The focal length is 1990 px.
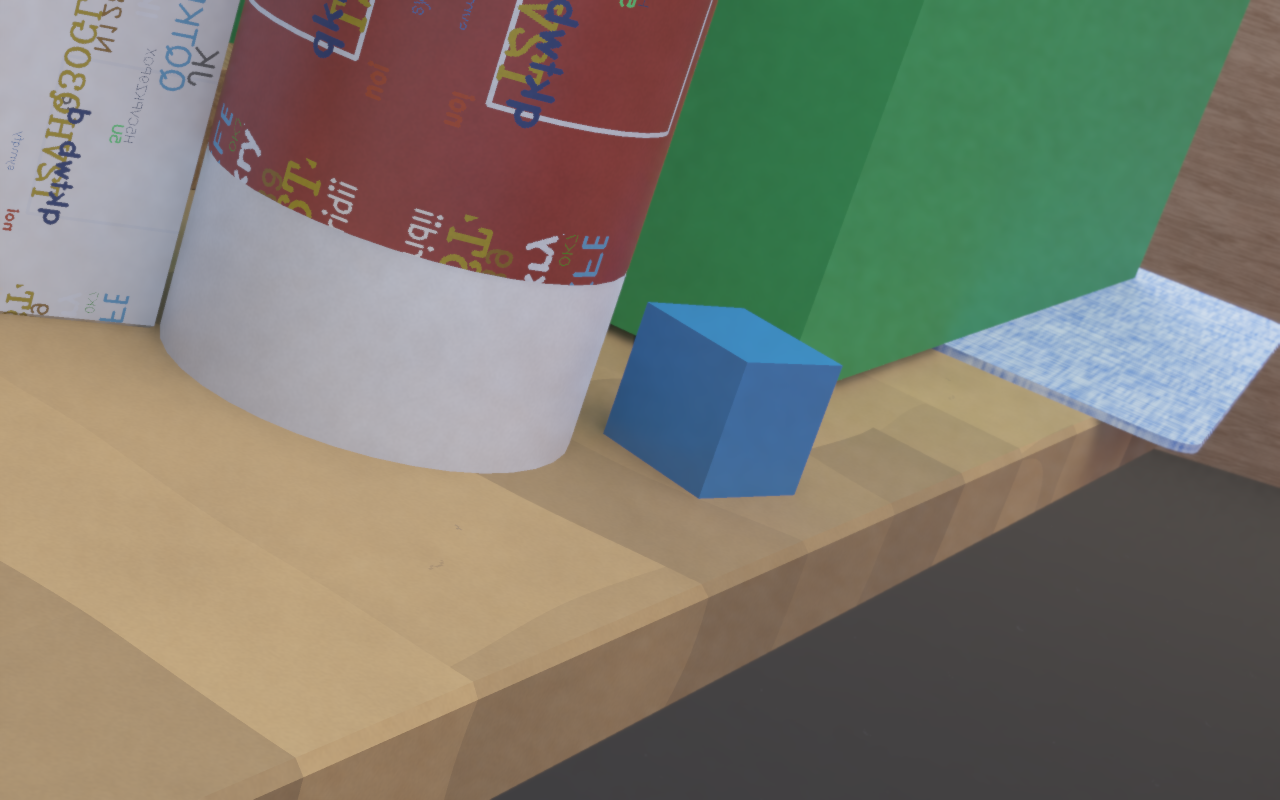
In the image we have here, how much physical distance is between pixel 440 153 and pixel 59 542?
10.1cm

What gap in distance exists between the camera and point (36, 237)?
38.0cm

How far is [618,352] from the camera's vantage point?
0.496 meters

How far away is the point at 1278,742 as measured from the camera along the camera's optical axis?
9.453ft

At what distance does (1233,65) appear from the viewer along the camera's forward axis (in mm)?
4063

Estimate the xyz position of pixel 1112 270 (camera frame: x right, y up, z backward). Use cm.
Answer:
(18.9, 5.2, -79.4)

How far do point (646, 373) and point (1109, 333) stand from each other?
332mm

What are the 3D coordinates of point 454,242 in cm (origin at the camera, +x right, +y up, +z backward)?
(-3.4, 2.9, -36.4)

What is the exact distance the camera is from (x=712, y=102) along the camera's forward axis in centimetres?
48.7

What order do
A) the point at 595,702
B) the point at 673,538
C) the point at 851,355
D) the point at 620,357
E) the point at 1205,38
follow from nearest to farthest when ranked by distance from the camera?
the point at 595,702 < the point at 673,538 < the point at 620,357 < the point at 851,355 < the point at 1205,38

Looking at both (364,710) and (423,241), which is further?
(423,241)

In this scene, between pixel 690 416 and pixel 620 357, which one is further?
pixel 620 357

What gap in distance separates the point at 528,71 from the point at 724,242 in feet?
0.469

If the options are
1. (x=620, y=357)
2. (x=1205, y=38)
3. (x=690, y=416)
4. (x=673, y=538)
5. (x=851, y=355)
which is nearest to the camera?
(x=673, y=538)

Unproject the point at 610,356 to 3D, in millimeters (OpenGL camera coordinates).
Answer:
(-7, 11, -490)

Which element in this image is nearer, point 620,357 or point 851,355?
point 620,357

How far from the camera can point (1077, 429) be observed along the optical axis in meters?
0.579

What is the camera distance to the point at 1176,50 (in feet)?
2.381

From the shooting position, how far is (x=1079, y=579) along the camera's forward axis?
3.293m

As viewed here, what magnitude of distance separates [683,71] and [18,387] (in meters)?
0.136

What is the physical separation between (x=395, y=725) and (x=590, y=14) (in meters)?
0.138

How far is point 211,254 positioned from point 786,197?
157mm

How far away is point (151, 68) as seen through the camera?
1.242 ft
